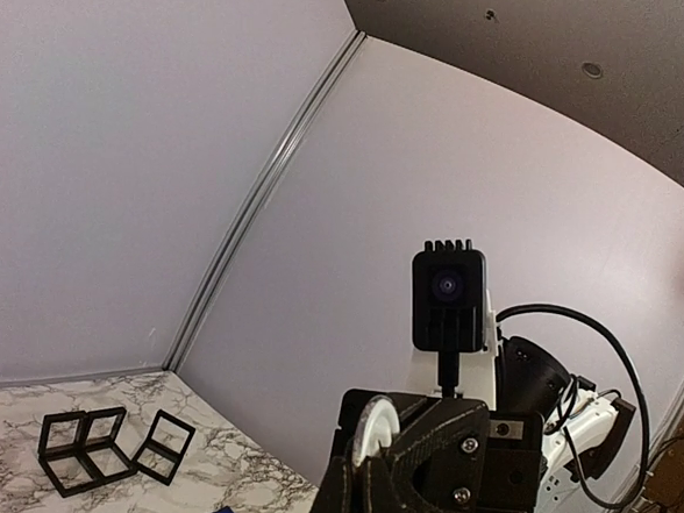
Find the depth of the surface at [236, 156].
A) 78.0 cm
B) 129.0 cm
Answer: A
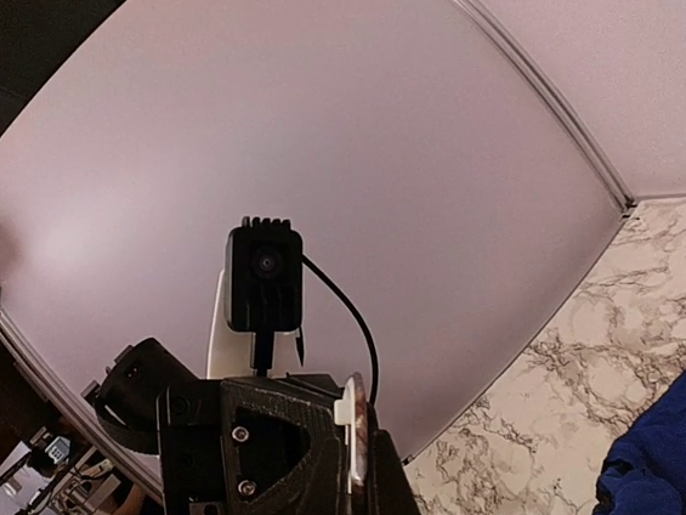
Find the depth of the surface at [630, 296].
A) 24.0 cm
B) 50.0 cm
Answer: B
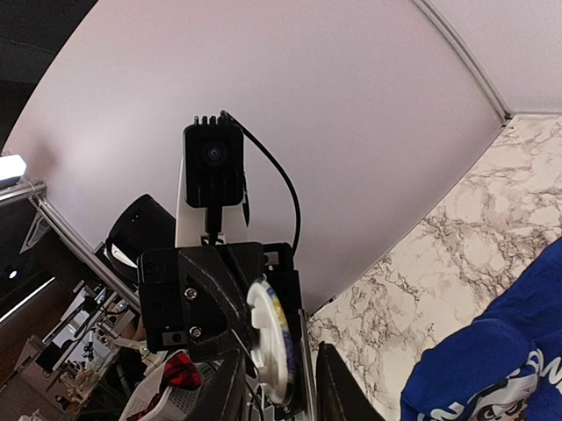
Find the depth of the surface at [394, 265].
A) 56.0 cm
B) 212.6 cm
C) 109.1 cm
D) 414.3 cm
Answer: A
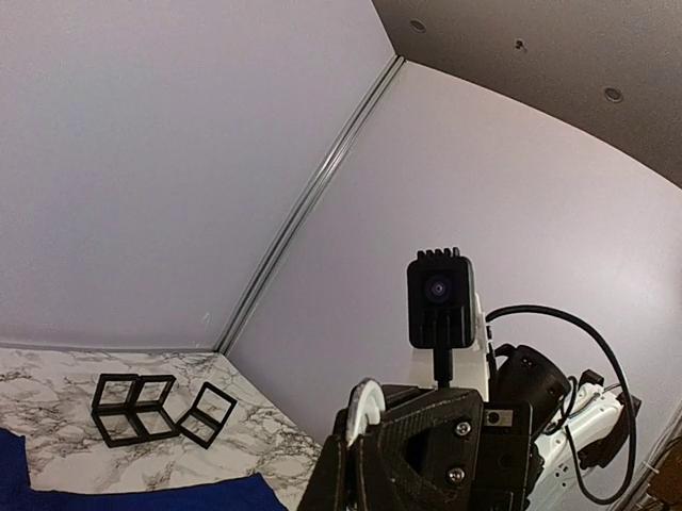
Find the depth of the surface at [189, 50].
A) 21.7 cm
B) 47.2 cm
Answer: B
